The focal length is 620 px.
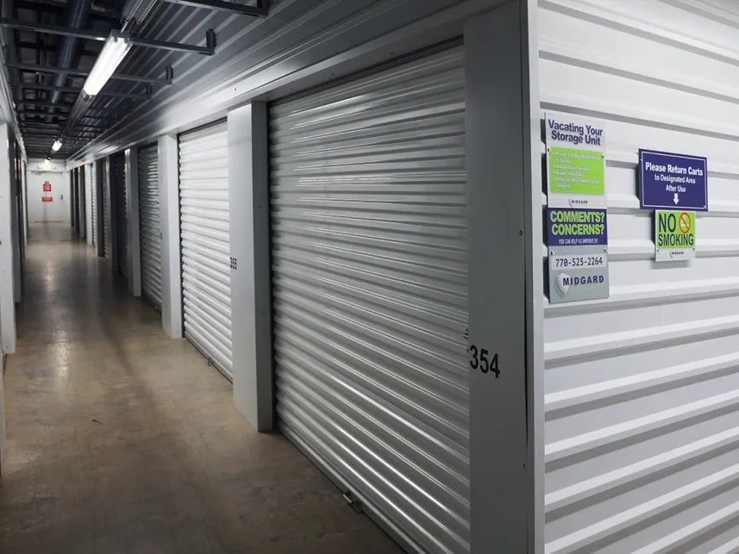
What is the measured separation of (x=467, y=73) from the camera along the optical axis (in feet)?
8.27

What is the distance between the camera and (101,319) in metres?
9.33

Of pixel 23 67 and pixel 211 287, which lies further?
pixel 211 287

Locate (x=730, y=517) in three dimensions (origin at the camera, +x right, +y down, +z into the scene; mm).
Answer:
(1802, 1200, 3048)

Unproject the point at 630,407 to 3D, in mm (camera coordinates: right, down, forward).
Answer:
(1123, 563, 2638)

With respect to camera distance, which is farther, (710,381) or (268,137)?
(268,137)

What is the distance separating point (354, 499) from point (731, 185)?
2726 mm

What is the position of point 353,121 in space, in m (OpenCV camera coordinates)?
(-0.09, -0.92, 3.68)

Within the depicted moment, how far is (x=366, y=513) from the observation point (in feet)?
12.0

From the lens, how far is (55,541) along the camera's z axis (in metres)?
3.43

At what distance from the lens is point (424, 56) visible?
300cm

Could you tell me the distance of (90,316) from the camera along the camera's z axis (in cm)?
950

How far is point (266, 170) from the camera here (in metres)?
4.83

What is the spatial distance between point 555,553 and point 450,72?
209cm

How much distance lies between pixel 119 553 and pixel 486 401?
7.16ft

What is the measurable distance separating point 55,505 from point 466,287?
290 centimetres

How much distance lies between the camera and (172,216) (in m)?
7.98

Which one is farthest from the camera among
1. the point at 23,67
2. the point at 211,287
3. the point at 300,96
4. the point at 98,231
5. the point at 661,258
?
the point at 98,231

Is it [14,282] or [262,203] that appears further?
[14,282]

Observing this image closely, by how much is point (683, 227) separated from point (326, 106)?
2.25 metres

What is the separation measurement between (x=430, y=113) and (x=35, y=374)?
5.54 metres

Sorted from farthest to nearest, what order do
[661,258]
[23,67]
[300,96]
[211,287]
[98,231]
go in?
[98,231] → [211,287] → [23,67] → [300,96] → [661,258]

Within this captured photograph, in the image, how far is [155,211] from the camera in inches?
385
